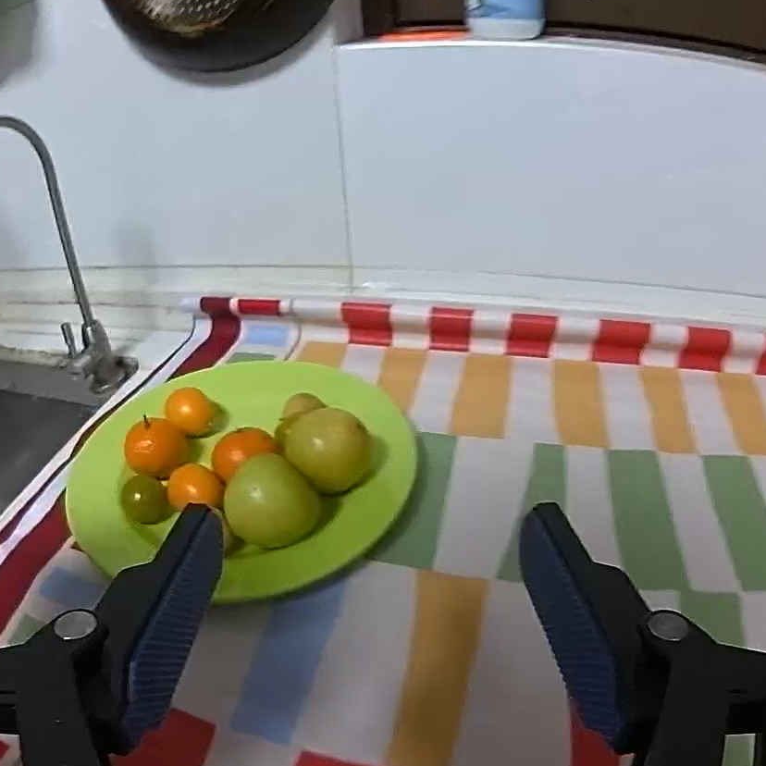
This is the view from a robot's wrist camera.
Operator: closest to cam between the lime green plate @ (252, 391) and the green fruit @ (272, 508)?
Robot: green fruit
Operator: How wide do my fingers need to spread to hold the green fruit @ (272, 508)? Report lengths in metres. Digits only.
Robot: 0.047
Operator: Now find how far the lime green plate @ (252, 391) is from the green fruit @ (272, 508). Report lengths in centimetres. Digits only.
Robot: 15.6
